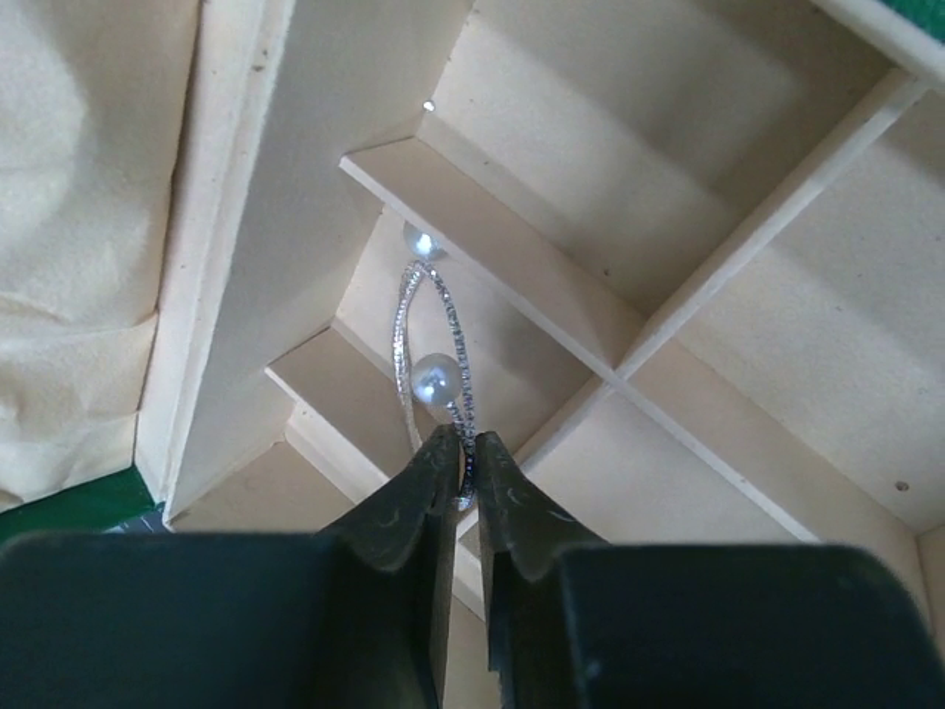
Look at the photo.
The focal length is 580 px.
Measured from the fingertips, the pearl near (437, 377) is 0.035 meters away.
